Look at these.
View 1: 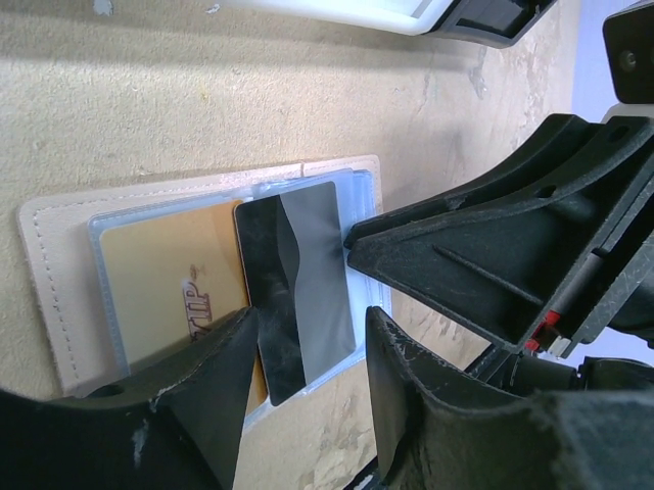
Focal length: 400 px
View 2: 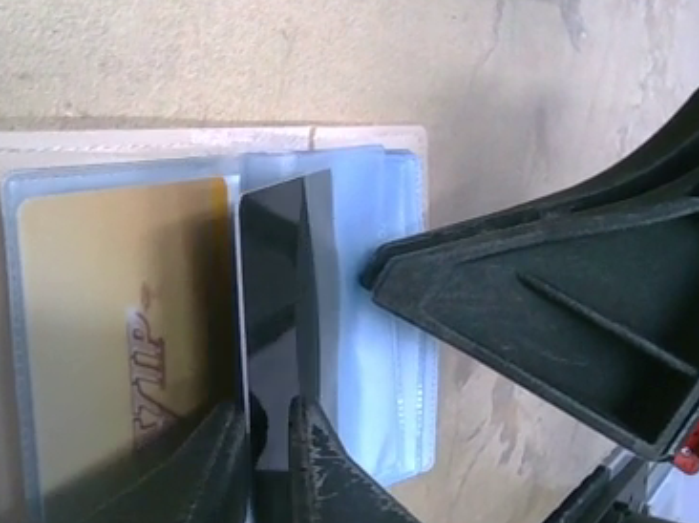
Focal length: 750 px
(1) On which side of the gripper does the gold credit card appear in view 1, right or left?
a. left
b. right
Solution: a.
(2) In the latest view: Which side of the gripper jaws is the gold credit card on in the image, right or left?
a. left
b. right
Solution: a.
